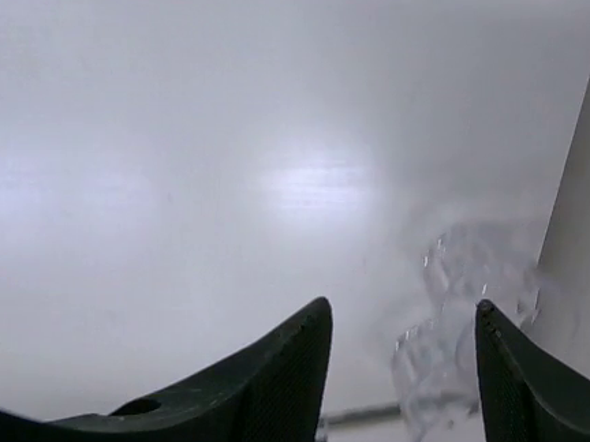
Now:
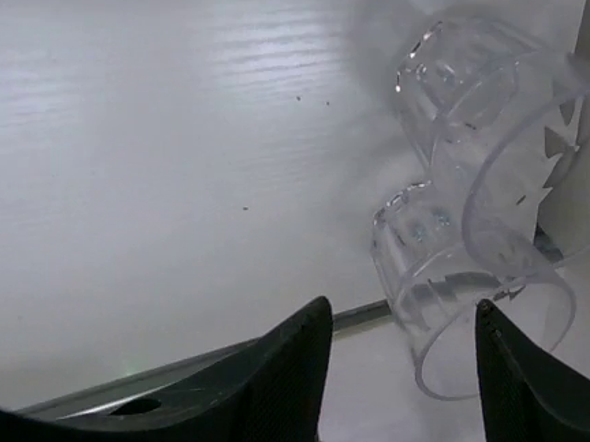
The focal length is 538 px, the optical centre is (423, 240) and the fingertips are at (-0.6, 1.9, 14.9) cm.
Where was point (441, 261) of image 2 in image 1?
[439, 377]
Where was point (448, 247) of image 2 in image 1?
[445, 368]
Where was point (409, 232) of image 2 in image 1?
[419, 354]
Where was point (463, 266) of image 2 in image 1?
[453, 385]
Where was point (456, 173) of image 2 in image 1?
[456, 318]
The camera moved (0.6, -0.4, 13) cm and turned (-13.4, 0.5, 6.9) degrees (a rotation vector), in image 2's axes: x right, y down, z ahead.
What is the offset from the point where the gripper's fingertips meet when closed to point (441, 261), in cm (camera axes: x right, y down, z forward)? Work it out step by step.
Match in image 1: (439, 377)
Lens distortion: small, but there's too little parallax to triangulate reliably
Depth: about 24.8 cm
Right of the camera = (x - centre x) * depth / focal length = (441 - 423) * 24.8 / 538 = 0.8 cm
Down from the camera = (y - centre y) * depth / focal length = (261 - 240) * 24.8 / 538 = 1.0 cm
Offset = (right, down, depth) - fingertips = (0.8, 1.0, 24.8) - (-0.6, 1.9, 14.9) = (1.4, -0.9, 9.9) cm
Is that point where the fingertips would close? no
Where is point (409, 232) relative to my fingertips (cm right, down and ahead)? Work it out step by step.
Match in image 1: (419, 354)
Lens distortion: small, but there's too little parallax to triangulate reliably
Depth: about 26.7 cm
Right of the camera = (x - centre x) * depth / focal length = (409 - 423) * 26.7 / 538 = -0.7 cm
Down from the camera = (y - centre y) * depth / focal length = (232 - 240) * 26.7 / 538 = -0.4 cm
Offset = (right, down, depth) - fingertips = (-0.7, -0.4, 26.7) - (-0.6, 1.9, 14.9) = (-0.1, -2.3, 11.8) cm
Is that point where the fingertips would close? no
